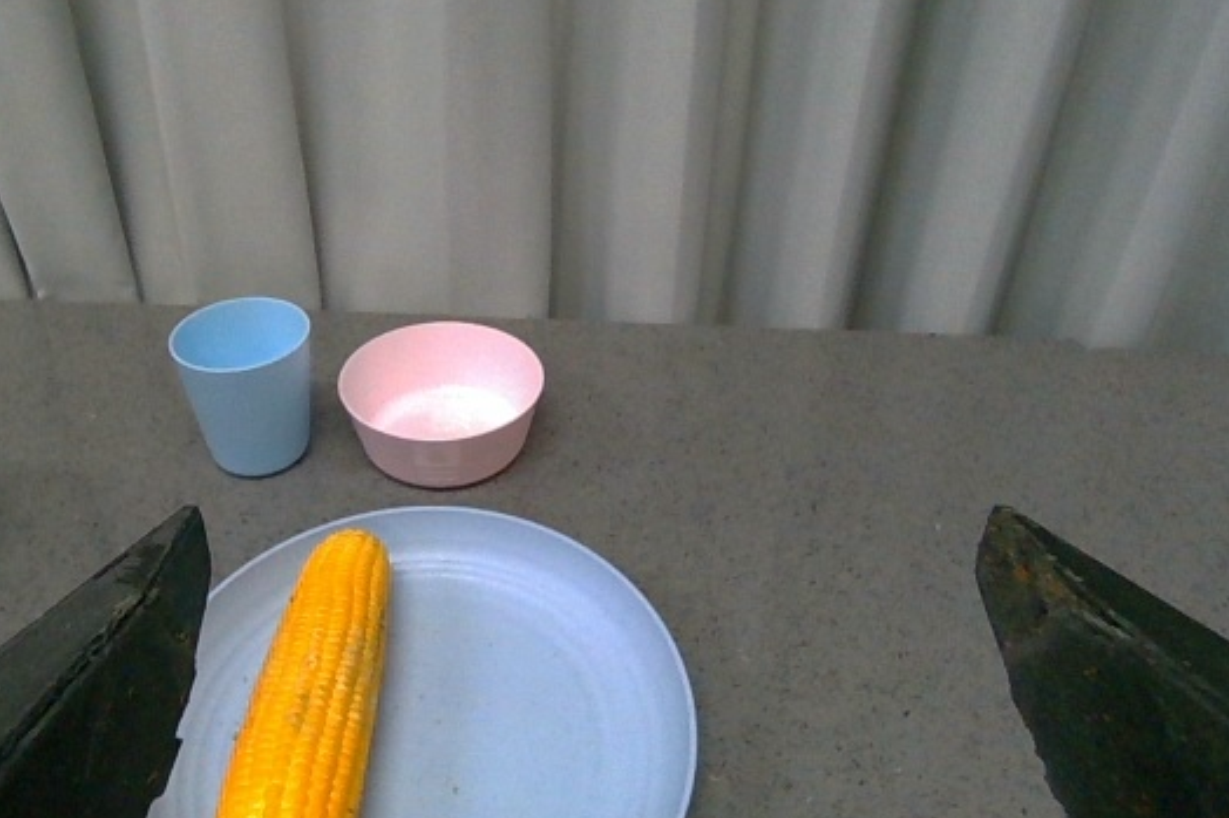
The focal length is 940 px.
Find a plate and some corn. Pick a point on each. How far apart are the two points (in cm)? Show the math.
Plate: at (535, 720), depth ~ 39.6 cm
Corn: at (292, 791), depth ~ 31.9 cm
Offset across the image ~ 8.7 cm
Depth offset = 39.6 - 31.9 = 7.7 cm
Straight-line distance = sqrt(offset across the image**2 + depth offset**2) = sqrt(8.7**2 + 7.7**2) = 11.6 cm
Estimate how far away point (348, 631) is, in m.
0.38
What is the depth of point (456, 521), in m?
0.47
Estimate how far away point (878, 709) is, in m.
0.41
